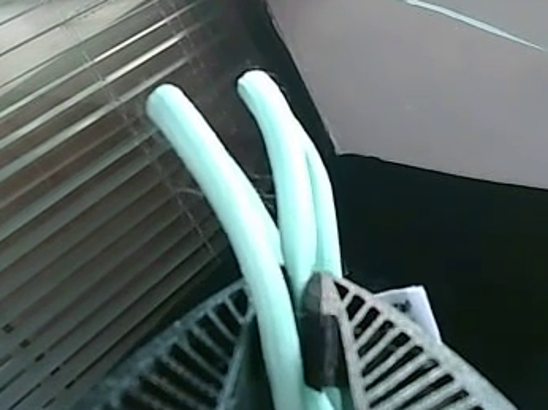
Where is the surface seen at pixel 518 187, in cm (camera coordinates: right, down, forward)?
(22.1, -1.6, 63.6)

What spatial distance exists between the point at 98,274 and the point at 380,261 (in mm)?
265

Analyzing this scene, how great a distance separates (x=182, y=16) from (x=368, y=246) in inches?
11.08

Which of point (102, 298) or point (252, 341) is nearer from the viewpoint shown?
point (252, 341)

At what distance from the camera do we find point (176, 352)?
11.0cm

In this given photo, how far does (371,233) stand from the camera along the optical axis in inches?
27.59

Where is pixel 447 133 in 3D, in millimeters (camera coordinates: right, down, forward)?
(157, -64, 638)

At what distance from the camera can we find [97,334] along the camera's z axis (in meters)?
0.70

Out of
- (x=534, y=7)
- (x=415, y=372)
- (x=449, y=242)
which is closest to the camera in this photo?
(x=415, y=372)

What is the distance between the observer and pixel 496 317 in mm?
568

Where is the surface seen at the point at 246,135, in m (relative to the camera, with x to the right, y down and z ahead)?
(-0.029, -0.073, 0.748)

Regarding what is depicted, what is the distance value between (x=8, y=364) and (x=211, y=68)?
326 mm

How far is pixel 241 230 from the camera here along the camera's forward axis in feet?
0.40

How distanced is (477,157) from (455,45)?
123 millimetres

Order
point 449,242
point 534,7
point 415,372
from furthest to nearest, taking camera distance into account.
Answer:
point 449,242 > point 534,7 > point 415,372

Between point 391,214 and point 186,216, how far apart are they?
8.12 inches

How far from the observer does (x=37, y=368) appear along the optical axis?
0.67 metres

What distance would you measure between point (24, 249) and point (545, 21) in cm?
46.3

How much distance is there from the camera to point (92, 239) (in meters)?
0.68

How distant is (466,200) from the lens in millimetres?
664

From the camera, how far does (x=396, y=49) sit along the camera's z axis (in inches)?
23.73

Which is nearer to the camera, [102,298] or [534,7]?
[534,7]

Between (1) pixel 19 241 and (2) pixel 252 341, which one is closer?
(2) pixel 252 341
